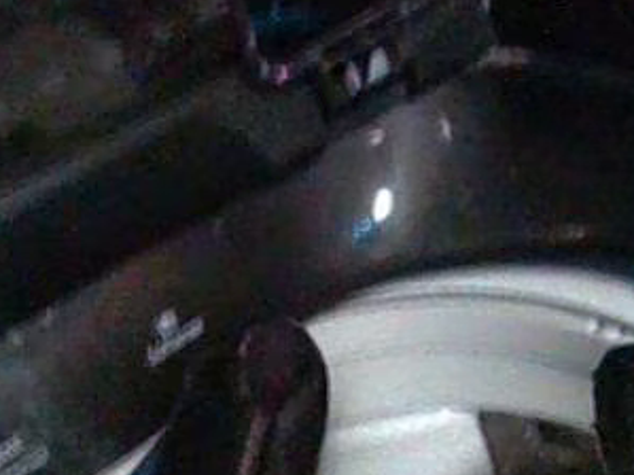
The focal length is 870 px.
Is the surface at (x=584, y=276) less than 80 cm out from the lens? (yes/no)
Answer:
Yes
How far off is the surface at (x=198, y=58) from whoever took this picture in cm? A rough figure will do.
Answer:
About 33 cm.
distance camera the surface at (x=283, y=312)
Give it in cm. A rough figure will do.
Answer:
I'd say 38 cm.
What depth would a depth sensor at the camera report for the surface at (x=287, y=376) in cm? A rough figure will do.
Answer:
Roughly 9 cm from the viewpoint.
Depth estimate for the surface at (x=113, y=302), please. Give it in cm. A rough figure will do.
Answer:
The depth is 35 cm.
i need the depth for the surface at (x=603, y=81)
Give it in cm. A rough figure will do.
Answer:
Approximately 36 cm.
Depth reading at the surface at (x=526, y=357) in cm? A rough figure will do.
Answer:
I'd say 41 cm.
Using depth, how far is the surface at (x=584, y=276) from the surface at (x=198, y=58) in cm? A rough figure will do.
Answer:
Somewhere around 19 cm.
